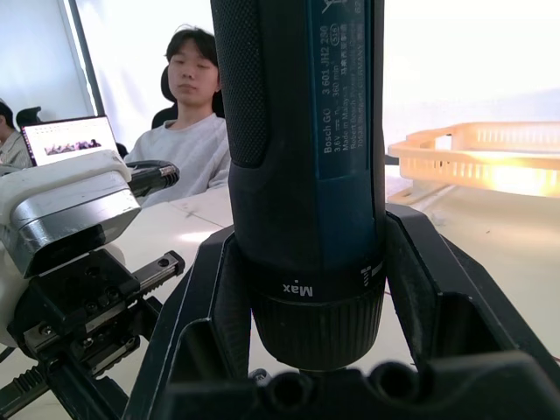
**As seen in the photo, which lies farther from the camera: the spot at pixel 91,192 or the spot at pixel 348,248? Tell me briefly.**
The spot at pixel 91,192.

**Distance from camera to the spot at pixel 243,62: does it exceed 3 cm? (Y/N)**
Y.

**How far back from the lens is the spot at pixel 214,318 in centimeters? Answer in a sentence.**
It's 6.1 cm away.

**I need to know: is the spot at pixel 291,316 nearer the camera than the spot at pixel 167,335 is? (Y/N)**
N.

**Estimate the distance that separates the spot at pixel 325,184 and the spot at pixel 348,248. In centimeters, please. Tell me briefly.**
Close to 1.6 cm.

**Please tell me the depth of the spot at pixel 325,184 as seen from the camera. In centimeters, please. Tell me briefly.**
Around 6.8 cm.

